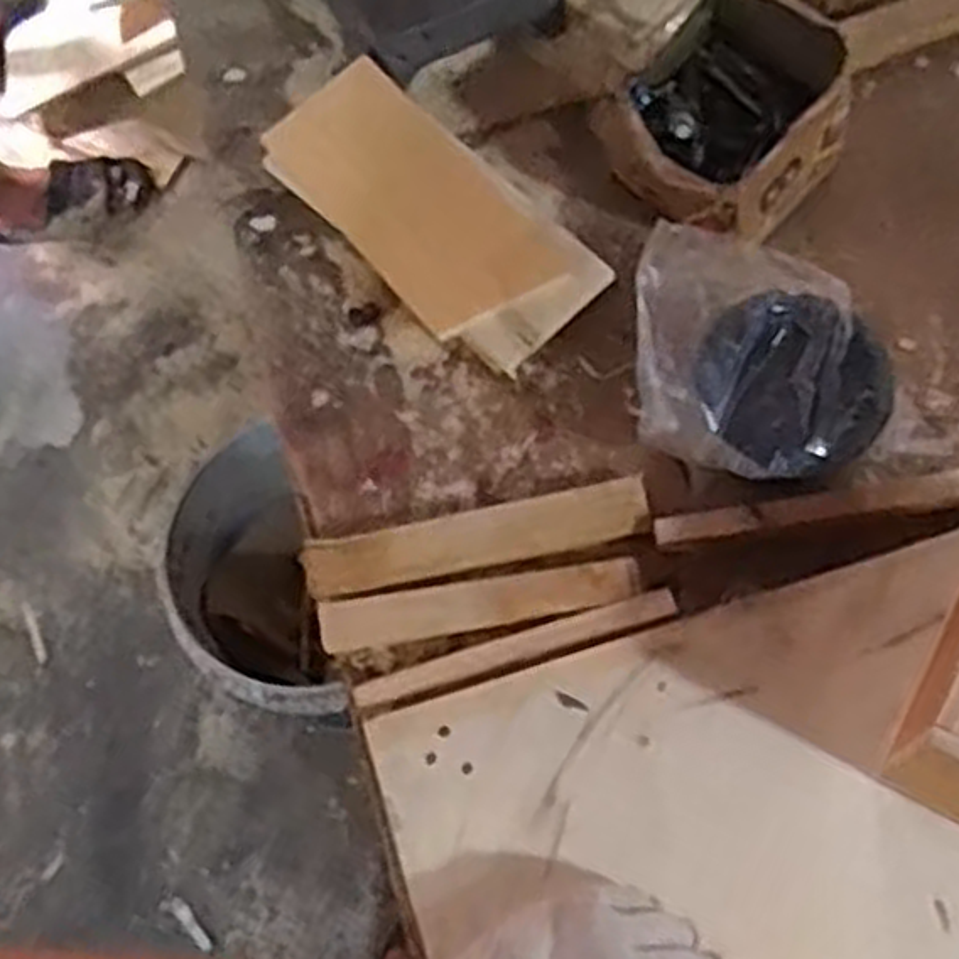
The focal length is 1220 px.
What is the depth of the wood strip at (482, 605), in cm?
69.2
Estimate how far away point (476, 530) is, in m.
0.70
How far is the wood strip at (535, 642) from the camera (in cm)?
68.1
